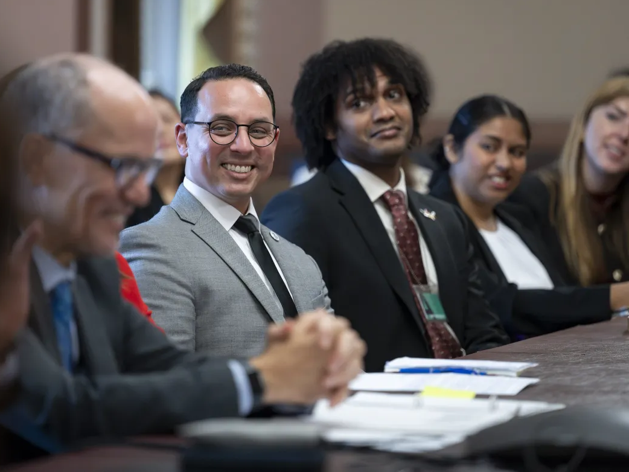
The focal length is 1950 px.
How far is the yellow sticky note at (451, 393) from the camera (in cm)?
309.0
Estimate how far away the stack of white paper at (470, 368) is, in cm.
362.7
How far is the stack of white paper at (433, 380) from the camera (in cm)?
329.9
